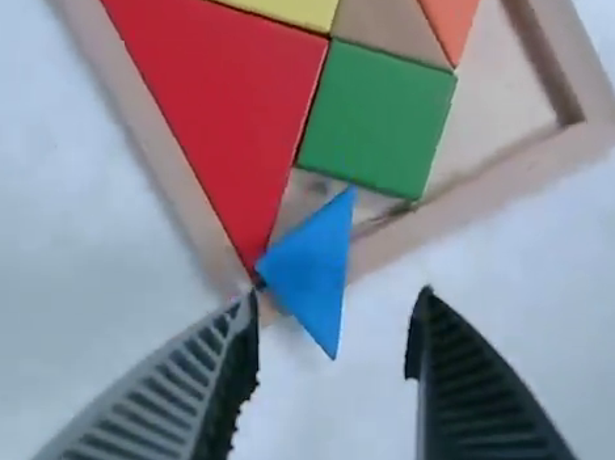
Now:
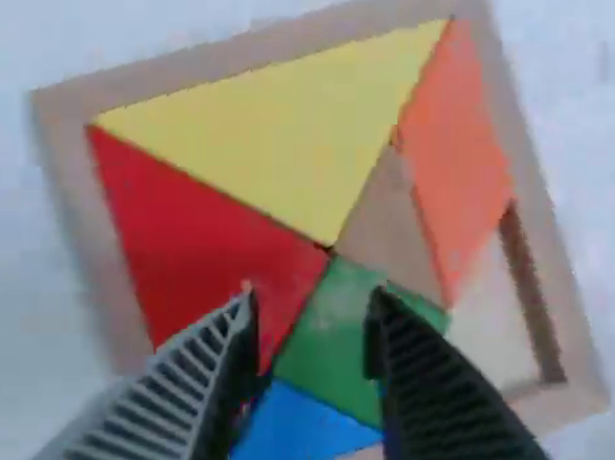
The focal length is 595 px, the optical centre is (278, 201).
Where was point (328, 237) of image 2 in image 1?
[323, 24]
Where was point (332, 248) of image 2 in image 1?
[329, 33]
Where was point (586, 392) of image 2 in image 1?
[607, 125]
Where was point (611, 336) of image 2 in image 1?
out of view
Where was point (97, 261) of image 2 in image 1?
[123, 90]
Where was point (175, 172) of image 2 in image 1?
out of view
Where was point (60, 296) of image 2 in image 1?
[102, 133]
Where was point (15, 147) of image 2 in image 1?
[30, 5]
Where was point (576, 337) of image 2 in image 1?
[586, 71]
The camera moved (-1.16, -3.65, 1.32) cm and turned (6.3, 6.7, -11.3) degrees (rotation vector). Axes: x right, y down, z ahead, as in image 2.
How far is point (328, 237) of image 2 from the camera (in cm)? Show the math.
Match in image 1: (323, 24)
Lens distortion: small
Corrected for the turn = (323, 24) rotated by (-6.3, -6.7, 11.3) degrees = (280, 99)
Shift in y = 99 − 237 = -138 px
Pixels from centre = 99 − 201 = -102 px
Depth = (focal length × move down − pixels from centre × move ahead) ÷ shift = (595 × (-3.65) − (-102) × 1.32) ÷ (-138) = (-2171.75 − (-134.64)) ÷ (-138) = -2037.11 ÷ (-138) = 14.8 cm
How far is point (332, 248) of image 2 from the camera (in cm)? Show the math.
Match in image 1: (329, 33)
Lens distortion: small
Corrected for the turn = (329, 33) rotated by (-6.3, -6.7, 11.3) degrees = (284, 108)
Shift in y = 108 − 248 = -140 px
Pixels from centre = 108 − 201 = -93 px
Depth = (focal length × move down − pixels from centre × move ahead) ÷ shift = (595 × (-3.65) − (-93) × 1.32) ÷ (-140) = (-2171.75 − (-122.76)) ÷ (-140) = -2048.99 ÷ (-140) = 14.6 cm
